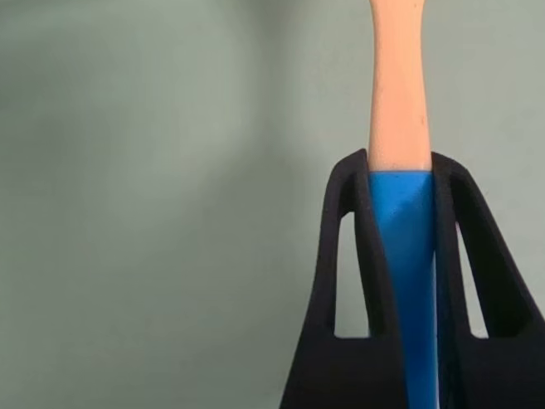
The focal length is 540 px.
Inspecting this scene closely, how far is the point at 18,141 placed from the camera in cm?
20.5

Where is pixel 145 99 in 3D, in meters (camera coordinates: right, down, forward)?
(-0.046, -0.039, 0.204)

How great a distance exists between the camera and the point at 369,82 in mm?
200

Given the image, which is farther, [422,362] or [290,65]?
[290,65]

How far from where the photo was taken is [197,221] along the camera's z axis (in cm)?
19.7

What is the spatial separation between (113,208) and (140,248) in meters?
0.017

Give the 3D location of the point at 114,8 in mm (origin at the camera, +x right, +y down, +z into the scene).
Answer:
(-58, -74, 208)

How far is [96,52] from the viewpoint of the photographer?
0.207m

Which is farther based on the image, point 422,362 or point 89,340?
point 89,340

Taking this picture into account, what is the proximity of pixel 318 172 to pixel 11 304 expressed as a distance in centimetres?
11.4

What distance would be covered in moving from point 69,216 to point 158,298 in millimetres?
43

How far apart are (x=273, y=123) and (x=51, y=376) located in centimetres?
11.5

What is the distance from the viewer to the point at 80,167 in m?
0.202

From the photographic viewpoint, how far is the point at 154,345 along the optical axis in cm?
19.2

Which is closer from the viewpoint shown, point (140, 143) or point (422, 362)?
point (422, 362)

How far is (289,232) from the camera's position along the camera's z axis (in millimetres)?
195

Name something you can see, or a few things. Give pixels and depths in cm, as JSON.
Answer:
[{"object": "yellow spoon", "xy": [399, 55], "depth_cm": 11.8}]

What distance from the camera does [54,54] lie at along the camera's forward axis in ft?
0.683
